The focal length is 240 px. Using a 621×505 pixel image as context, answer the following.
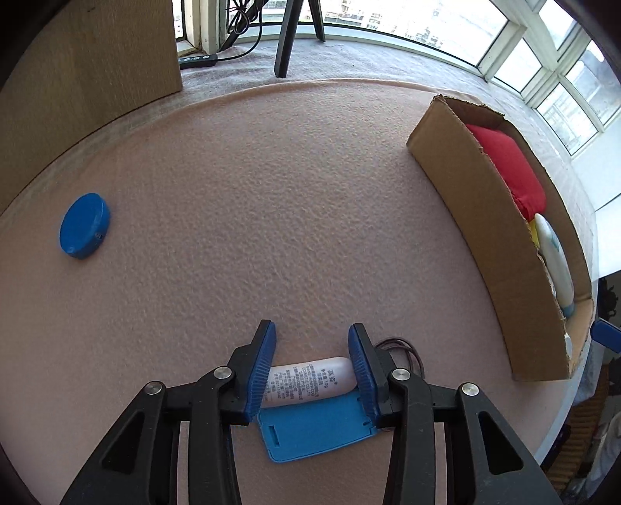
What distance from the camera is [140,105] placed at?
161 mm

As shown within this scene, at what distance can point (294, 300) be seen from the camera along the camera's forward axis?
13.0cm

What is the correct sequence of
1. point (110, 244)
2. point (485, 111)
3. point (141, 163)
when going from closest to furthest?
point (110, 244)
point (141, 163)
point (485, 111)

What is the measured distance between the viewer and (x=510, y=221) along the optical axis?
11.8 centimetres

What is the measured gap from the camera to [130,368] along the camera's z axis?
3.89 inches

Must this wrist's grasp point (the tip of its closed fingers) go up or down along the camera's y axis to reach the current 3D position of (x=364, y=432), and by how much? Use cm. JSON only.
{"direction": "down", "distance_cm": 5.2}

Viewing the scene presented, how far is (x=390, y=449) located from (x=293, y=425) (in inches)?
2.74

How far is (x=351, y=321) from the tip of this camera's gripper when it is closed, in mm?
23

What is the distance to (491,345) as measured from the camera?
143mm

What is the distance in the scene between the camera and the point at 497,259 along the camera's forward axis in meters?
0.14

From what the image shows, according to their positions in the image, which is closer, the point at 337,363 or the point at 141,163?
the point at 337,363

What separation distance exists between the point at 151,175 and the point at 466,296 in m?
0.25

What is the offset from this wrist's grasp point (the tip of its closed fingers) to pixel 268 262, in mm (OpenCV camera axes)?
(-25, -36, 4)

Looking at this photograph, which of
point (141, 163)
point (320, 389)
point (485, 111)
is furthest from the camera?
point (485, 111)

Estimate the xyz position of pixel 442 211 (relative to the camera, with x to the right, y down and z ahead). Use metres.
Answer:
(0.109, -0.044, 0.174)

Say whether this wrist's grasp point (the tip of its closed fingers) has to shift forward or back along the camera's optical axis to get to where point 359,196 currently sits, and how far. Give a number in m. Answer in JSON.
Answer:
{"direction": "forward", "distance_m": 0.031}

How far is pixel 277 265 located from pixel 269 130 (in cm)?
11.5

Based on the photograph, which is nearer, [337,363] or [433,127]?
[337,363]

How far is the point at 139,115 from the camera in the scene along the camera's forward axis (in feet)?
0.52

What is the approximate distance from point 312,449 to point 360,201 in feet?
0.51

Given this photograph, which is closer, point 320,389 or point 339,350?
point 320,389

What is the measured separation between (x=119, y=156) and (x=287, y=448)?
0.24m

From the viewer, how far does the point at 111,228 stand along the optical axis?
4.78 inches

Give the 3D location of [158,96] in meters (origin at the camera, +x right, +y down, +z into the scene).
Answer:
(-0.163, -0.179, 0.167)

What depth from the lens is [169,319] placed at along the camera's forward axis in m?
0.11

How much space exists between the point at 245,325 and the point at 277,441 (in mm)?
64

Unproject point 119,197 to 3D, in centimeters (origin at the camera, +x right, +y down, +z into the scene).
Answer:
(-14.3, -5.0, 12.9)
